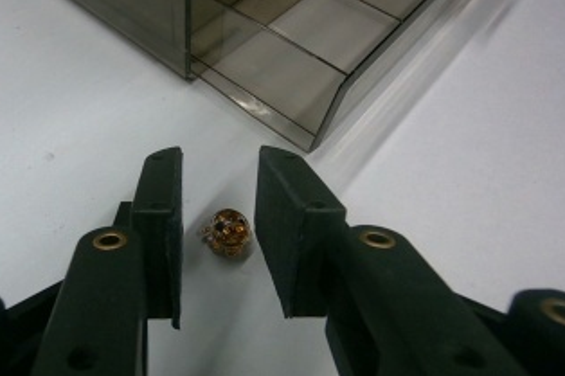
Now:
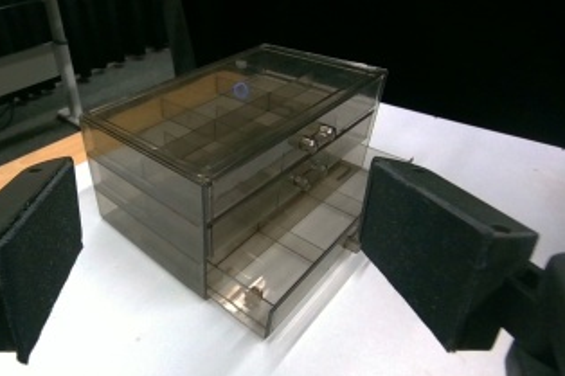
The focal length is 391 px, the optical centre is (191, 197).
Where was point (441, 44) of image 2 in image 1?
out of view
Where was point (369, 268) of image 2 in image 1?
[503, 29]
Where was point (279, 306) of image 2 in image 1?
[360, 78]
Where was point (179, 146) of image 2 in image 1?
out of view
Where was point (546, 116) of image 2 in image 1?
out of view
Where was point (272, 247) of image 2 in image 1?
out of view
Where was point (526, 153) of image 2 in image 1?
out of view
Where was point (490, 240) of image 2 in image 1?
on the gripper
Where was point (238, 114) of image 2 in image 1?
out of view
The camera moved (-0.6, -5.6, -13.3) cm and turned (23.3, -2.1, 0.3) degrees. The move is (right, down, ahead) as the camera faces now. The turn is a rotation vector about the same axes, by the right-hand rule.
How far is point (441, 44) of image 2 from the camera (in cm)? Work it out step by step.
Same point in image 1: out of view, so can't triangulate
Estimated depth: about 71.8 cm
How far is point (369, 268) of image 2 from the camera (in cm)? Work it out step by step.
Same point in image 1: (503, 29)
Lens distortion: small
Without the rotation = (503, 29) rotated by (-23.3, 2.1, -0.3) degrees = (499, 194)
Disparity in x = 499 - 369 = 130 px
Pixels from centre = 499 - 191 = 308 px
Depth = (focal length * move right - pixels from centre * move ahead) / disparity = (391 * (-0.6) - 308 * (-13.3)) / 130 = (-234.6 - (-4096.4)) / 130 = 3861.8 / 130 = 29.7 cm
